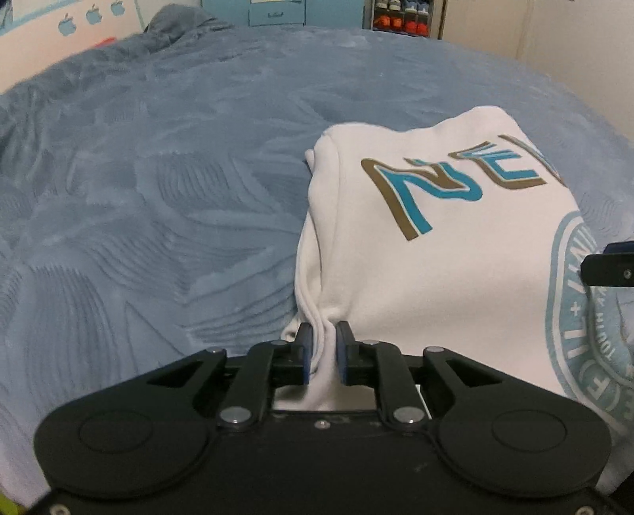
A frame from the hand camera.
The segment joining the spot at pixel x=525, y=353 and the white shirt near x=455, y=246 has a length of 0.074 meters.
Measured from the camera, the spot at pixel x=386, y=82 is 0.461 meters away.
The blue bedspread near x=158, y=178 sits 0.261 meters from the camera.
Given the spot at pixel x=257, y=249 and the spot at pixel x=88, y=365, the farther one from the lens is the spot at pixel x=257, y=249.
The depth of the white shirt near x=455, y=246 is 0.157 meters.
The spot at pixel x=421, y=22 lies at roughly 1.660 meters from the camera.
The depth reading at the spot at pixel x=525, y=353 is 0.128 meters.
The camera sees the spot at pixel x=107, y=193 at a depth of 0.248 meters.
